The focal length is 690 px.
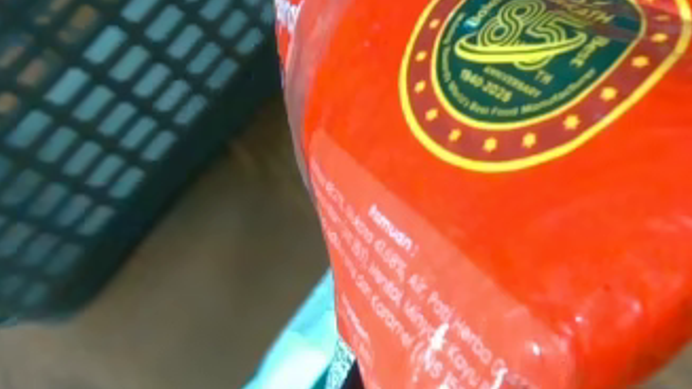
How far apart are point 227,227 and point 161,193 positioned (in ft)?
0.22

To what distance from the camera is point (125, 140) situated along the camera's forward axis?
0.51 m

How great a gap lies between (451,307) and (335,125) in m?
0.03

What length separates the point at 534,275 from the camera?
0.07 meters

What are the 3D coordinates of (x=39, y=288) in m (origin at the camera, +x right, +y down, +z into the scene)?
(-0.225, 0.069, 0.538)

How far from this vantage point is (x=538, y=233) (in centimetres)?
7.0

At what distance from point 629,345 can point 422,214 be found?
0.087 feet

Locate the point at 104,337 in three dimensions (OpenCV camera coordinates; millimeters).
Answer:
(-182, 108, 552)

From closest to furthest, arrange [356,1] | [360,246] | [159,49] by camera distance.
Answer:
[360,246] → [356,1] → [159,49]

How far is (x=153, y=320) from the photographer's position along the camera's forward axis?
0.53m

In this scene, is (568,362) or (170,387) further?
(170,387)

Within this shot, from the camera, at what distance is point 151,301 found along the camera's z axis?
0.54 metres

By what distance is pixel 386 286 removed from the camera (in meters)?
0.08

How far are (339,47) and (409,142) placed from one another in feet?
0.08

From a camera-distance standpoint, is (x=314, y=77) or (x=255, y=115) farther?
(x=255, y=115)

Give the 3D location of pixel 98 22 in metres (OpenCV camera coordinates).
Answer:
(-0.157, -0.111, 0.451)

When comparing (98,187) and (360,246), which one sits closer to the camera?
(360,246)

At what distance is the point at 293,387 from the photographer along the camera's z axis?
426 mm

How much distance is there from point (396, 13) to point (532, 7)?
0.02 m

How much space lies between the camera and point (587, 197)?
0.232 feet

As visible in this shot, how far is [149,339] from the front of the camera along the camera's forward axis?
0.53m

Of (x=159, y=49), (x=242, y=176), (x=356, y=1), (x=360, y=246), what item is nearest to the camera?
(x=360, y=246)
